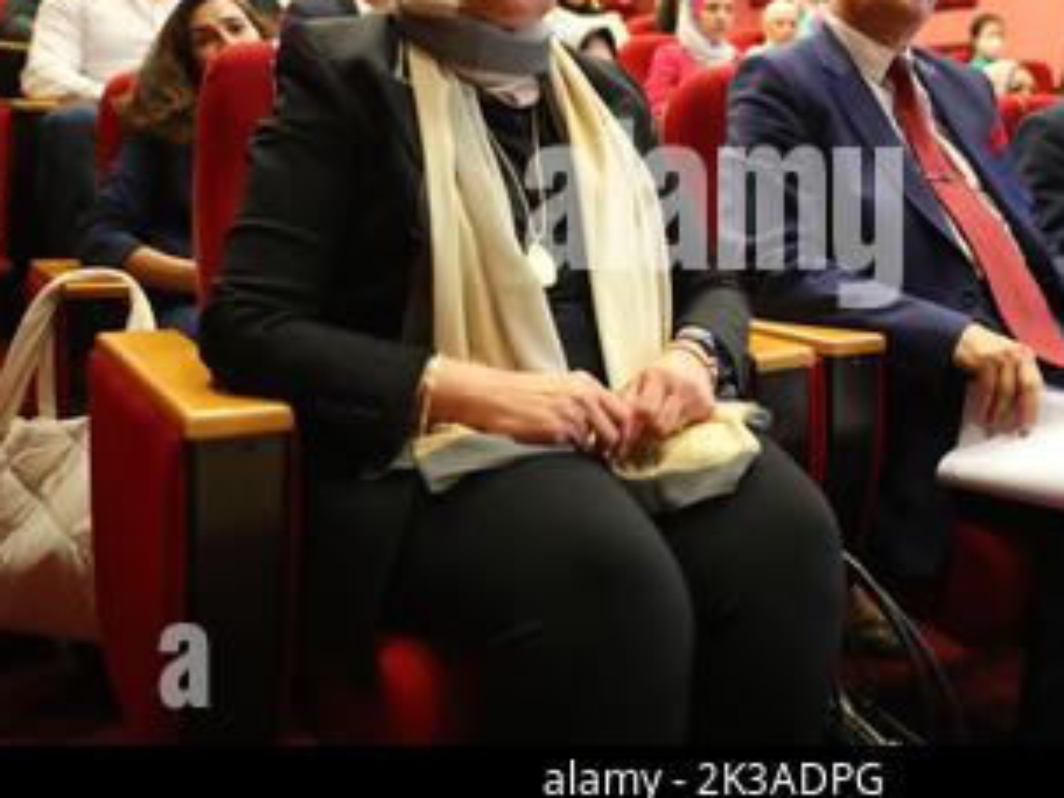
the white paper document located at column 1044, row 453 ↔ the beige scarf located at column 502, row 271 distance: 67 cm
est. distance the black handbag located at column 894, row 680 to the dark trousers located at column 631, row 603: 97 cm
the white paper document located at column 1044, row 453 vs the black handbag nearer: the white paper document
